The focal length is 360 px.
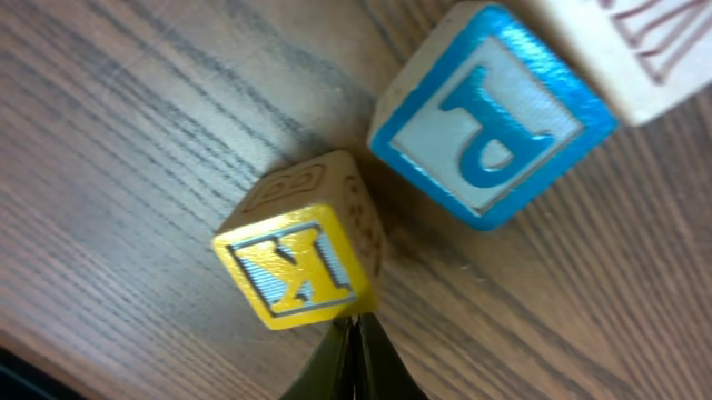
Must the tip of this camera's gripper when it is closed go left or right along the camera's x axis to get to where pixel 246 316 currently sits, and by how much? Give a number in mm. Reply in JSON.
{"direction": "left", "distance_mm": 39}

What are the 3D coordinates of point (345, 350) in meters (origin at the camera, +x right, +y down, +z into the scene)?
(-0.001, 0.030, 0.071)

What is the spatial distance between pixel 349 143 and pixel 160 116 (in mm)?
53

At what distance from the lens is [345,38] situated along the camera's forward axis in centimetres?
8.4

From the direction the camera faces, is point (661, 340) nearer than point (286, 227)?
No

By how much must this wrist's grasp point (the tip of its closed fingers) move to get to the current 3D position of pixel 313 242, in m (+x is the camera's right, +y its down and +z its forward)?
(-0.008, -0.026, -0.019)

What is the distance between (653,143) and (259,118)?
98 millimetres

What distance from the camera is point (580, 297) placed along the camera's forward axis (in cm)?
11.1

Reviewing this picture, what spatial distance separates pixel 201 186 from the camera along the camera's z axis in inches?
4.24

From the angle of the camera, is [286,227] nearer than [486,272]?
Yes

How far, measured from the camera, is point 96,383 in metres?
0.166

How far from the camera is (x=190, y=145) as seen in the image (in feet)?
0.334

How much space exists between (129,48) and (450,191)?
0.284 ft

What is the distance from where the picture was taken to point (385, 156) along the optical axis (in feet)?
0.212

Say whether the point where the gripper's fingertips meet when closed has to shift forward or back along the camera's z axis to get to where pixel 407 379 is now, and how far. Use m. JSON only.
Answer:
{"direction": "back", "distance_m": 0.035}

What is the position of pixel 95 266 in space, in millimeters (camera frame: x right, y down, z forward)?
(-93, 25, 130)

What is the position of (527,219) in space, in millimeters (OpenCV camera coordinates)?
(49, 6, 100)

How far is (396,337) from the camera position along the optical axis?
128mm

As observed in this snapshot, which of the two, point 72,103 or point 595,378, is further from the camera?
point 595,378

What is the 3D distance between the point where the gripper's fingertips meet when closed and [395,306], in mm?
30

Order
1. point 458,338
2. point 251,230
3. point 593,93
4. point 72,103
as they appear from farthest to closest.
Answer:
point 458,338
point 72,103
point 251,230
point 593,93

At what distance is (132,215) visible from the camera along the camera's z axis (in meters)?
0.116

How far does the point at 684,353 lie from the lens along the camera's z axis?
11.6 centimetres

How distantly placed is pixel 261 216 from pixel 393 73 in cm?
4.5

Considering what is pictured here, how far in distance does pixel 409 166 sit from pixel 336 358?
3.8 centimetres

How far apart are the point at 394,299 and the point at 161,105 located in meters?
0.091

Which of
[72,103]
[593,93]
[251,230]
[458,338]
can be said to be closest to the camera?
[593,93]
